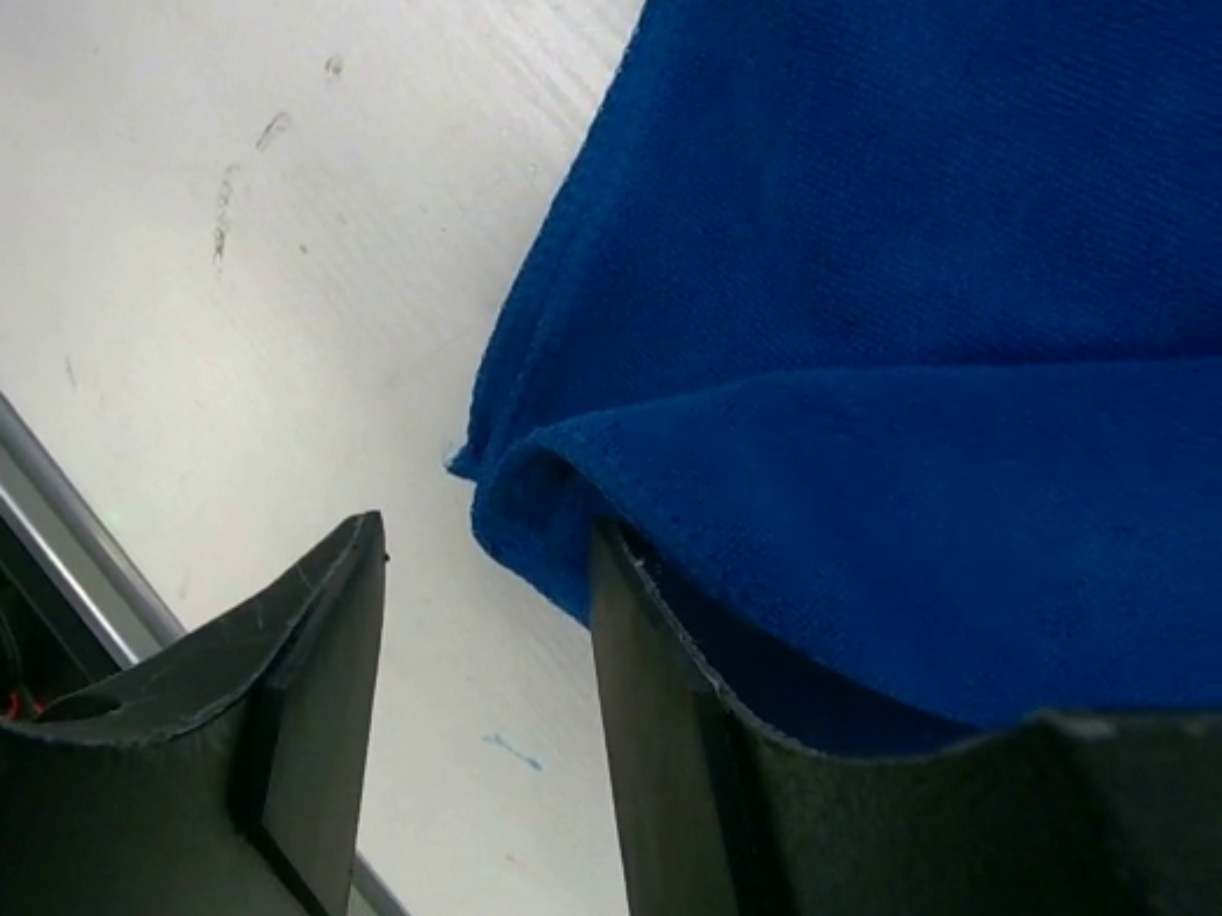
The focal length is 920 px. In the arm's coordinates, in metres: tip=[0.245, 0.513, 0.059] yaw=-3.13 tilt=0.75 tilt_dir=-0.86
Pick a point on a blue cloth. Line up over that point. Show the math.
Blue cloth: pixel (861, 318)
Spot straight below the gripper: (516, 513)
Offset right in the picture ≈ 0.047 m
Offset up in the picture ≈ 0.035 m
Picture right, in the arm's axes = (cos(yaw), sin(yaw)) = (cos(-3.13), sin(-3.13)) = (-1.000, -0.012)
Picture up, in the arm's axes = (-sin(yaw), cos(yaw)) = (0.012, -1.000)
Move = offset right * picture right + offset up * picture up = 0.047 * (-1.000, -0.012) + 0.035 * (0.012, -1.000) = (-0.047, -0.036) m
Target = tip + move = (0.245, 0.513) + (-0.047, -0.036) = (0.198, 0.477) m
Length of the move = sqrt((-0.047)^2 + (-0.036)^2) = 0.059 m
Already lined up (within 0.02 m)? 0.059 >= 0.02, so no
